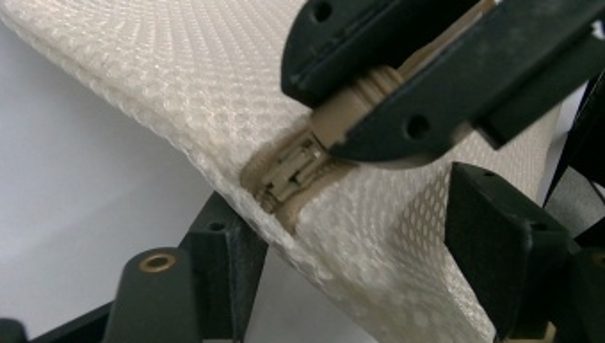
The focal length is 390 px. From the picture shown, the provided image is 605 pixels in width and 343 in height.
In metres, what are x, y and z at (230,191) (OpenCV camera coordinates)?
(-0.013, 0.004, 0.072)

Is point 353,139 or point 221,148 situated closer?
point 353,139

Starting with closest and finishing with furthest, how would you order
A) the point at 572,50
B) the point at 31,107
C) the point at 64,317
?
the point at 572,50 < the point at 64,317 < the point at 31,107

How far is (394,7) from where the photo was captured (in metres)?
0.055

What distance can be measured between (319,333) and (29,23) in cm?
11.1

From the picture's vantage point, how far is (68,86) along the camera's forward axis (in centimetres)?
12.4

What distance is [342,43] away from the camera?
57mm

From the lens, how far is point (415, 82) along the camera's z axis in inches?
2.01

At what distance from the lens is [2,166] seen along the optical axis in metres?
0.105

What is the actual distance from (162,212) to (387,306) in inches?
2.85

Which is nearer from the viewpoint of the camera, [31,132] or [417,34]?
[417,34]

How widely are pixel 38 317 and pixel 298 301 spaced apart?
6.6 cm

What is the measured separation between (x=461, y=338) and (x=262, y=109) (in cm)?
6.2

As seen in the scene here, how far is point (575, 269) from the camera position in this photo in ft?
0.190

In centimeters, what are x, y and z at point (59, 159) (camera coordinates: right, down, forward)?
(-6.9, -0.4, 11.2)

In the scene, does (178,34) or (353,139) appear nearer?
(353,139)

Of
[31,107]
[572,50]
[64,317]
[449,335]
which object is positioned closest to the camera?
[572,50]

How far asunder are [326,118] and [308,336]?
0.249 ft

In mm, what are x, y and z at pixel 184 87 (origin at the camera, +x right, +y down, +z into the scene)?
(-26, -18, 85)

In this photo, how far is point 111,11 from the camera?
0.111 meters

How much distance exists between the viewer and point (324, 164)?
0.072 meters

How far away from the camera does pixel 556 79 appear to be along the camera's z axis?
51mm
